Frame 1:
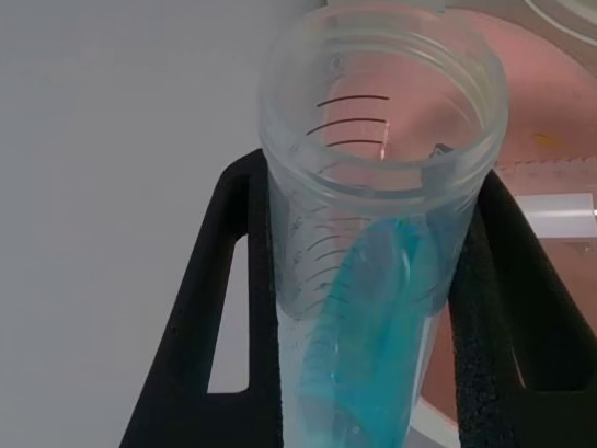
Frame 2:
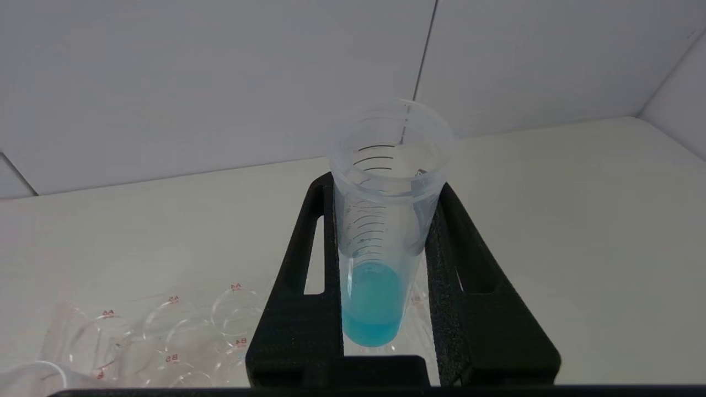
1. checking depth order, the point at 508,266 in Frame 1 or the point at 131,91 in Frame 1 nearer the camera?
the point at 508,266 in Frame 1
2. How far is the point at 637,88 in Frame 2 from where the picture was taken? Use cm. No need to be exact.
51 centimeters
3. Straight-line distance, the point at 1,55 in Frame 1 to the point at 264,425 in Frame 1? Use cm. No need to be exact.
23 centimeters
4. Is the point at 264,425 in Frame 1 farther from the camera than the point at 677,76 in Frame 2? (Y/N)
N
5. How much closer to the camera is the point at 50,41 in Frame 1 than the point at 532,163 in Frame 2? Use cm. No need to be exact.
19 centimeters
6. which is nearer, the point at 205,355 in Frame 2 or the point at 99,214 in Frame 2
the point at 205,355 in Frame 2
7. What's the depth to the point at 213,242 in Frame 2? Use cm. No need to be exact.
33 centimeters
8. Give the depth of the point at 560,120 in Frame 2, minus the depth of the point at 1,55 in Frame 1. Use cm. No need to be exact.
25 centimeters
